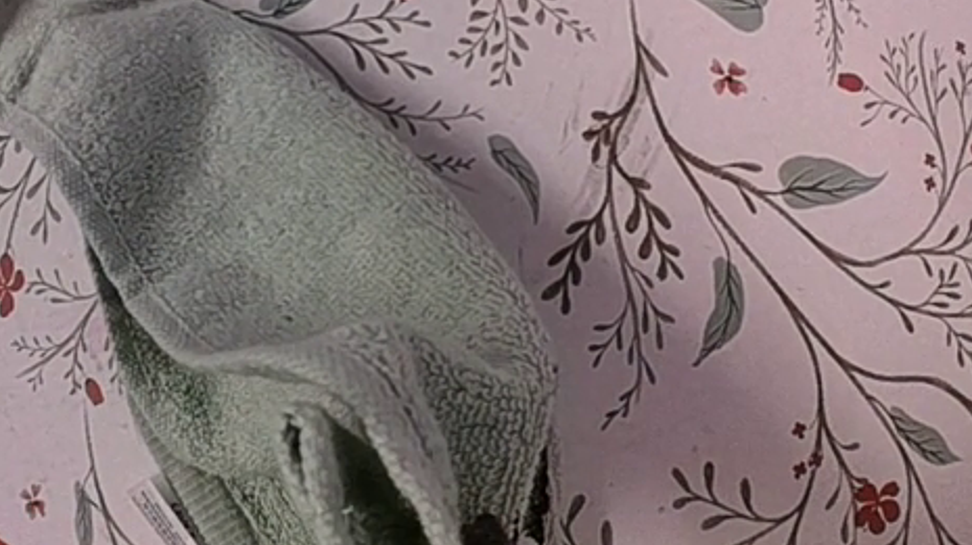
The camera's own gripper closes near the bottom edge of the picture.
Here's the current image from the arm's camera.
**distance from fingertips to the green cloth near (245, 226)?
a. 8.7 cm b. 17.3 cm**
a.

